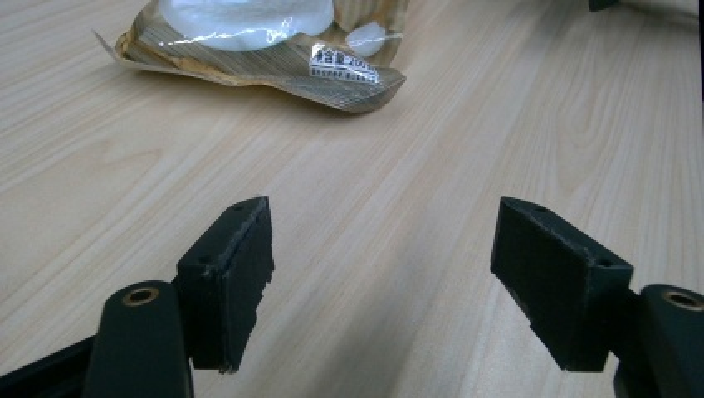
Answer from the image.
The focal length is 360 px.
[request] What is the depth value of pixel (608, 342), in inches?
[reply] 2.7
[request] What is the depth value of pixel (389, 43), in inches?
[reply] 7.9
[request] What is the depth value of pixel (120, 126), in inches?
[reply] 6.4
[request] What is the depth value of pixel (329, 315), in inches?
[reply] 5.1
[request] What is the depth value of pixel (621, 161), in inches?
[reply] 7.8
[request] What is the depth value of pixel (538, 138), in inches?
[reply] 7.8
